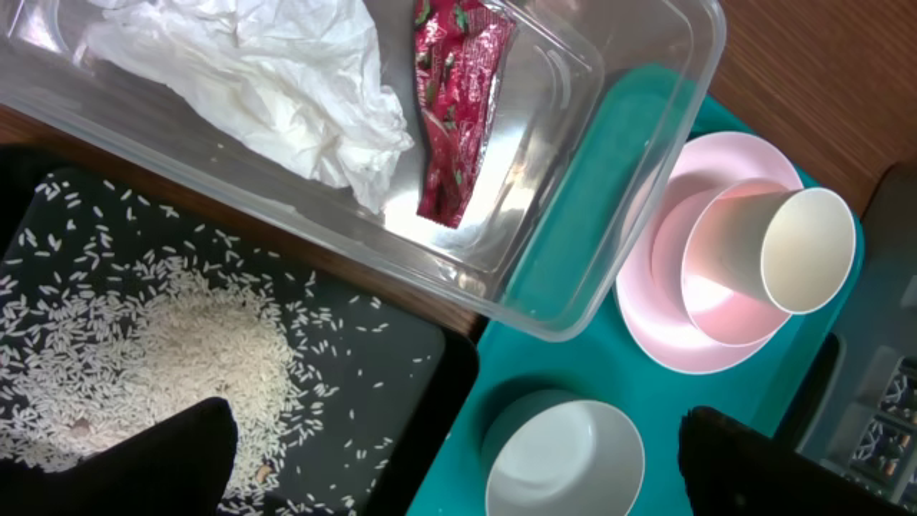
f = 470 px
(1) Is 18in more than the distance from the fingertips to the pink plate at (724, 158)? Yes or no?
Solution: Yes
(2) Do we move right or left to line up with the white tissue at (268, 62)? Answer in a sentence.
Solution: Measured against the claw, the white tissue at (268, 62) lies left.
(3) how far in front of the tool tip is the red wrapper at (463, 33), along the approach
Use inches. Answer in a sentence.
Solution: Looking down the gripper's axis, the fingertips are behind the red wrapper at (463, 33) by 8.4in.
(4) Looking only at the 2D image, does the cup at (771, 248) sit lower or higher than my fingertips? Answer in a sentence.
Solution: The cup at (771, 248) is higher in the 2D image.
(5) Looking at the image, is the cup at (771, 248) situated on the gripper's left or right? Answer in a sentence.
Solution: The side of the gripper that the cup at (771, 248) is on is the right.
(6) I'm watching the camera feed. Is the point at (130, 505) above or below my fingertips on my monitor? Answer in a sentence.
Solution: The point at (130, 505) appears below the fingertips in the image.
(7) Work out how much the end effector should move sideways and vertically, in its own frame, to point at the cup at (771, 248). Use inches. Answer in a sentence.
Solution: The alignment correction needed for the cup at (771, 248) in the gripper frame is 7.7in right and 2.0in down.
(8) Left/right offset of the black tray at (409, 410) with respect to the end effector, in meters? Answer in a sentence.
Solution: Lining my fingers up with the black tray at (409, 410) takes a sideways move of 0.036m left.
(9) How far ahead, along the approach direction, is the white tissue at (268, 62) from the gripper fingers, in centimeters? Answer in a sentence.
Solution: The gripper's remaining advance to be level with the white tissue at (268, 62) is 18.2cm.
